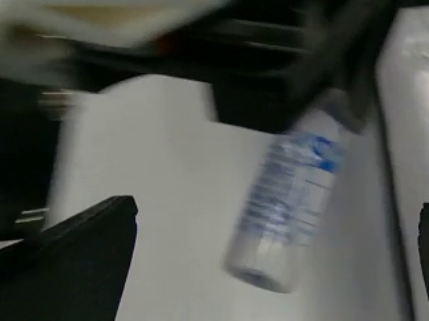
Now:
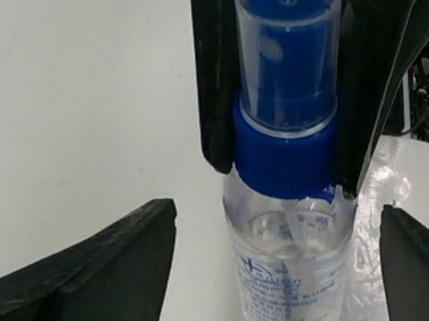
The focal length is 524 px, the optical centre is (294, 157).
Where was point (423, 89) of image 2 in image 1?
out of view
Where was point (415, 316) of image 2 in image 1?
on the gripper
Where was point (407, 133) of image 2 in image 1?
out of view
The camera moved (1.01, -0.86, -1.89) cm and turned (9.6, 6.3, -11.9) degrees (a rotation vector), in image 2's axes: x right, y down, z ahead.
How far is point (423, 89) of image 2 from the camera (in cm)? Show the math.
Same point in image 1: out of view, so can't triangulate
Estimated depth ≈ 51.2 cm
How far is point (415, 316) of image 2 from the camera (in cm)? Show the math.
Same point in image 1: it moves with the camera, so can't triangulate
Estimated depth ≈ 10.5 cm
